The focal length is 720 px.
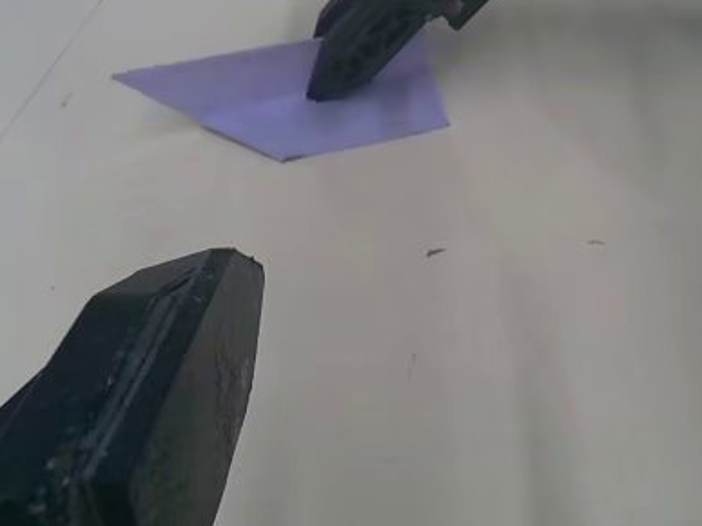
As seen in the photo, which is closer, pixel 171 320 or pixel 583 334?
pixel 171 320

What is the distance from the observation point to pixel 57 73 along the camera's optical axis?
39.1 cm

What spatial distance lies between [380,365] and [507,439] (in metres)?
0.049

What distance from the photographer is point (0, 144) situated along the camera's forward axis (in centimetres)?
35.6

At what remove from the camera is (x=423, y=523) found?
20.8cm

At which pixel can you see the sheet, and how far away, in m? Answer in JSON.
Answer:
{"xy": [253, 97], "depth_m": 0.335}

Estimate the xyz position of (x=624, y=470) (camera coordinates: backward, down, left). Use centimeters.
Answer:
(-20.5, 6.1, -8.0)

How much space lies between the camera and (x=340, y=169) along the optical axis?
0.997 feet

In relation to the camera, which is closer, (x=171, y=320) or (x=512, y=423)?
(x=171, y=320)

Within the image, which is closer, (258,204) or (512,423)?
(512,423)

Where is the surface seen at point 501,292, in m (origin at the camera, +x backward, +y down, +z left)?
(-0.251, 0.011, -0.054)

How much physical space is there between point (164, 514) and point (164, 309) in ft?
0.065

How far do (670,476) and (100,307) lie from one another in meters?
0.179

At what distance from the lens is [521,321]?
0.242 m

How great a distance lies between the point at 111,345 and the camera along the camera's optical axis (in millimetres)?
71

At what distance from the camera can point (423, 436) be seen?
0.734ft

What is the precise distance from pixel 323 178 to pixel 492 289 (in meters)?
0.091

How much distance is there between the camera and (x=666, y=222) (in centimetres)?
25.6
